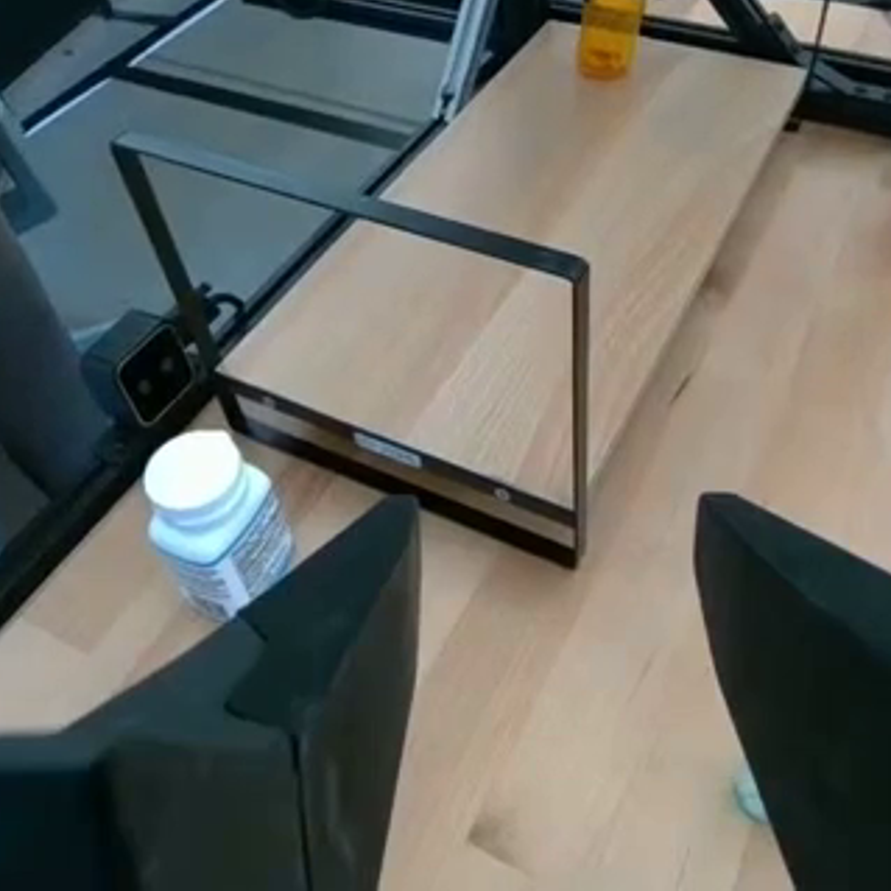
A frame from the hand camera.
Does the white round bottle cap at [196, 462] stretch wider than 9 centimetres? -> Nope
